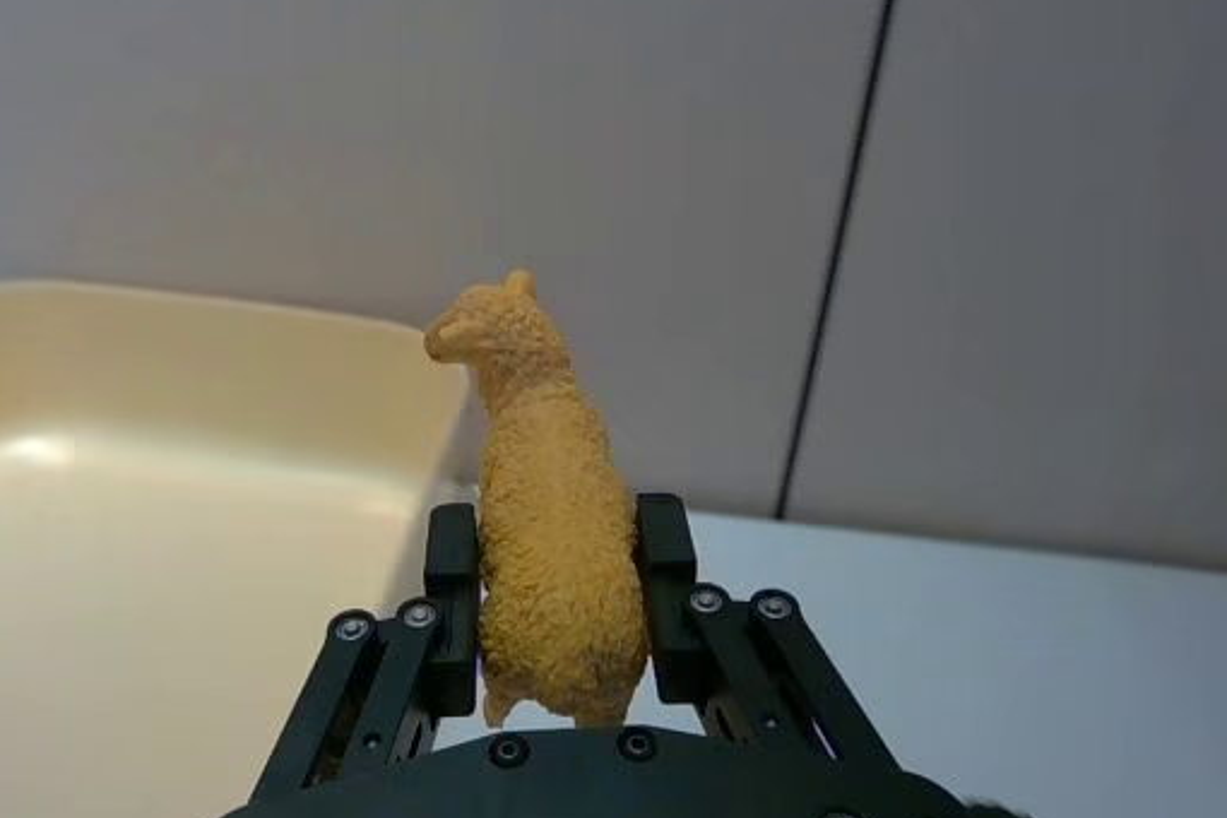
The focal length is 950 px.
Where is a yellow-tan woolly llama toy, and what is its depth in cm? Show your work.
Position in the image: (542, 518)
Endpoints: (479, 511), (626, 488)
Size in pixels = √((626 - 479)² + (511 - 488)²) = 149 px
Actual size ≈ 2.6 cm
Depth = focal length × actual size / size in pixels = 950 × 2.6 / 149 = 16.6 cm
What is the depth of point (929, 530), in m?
0.43
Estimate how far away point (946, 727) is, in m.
0.34
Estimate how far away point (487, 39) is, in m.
0.34
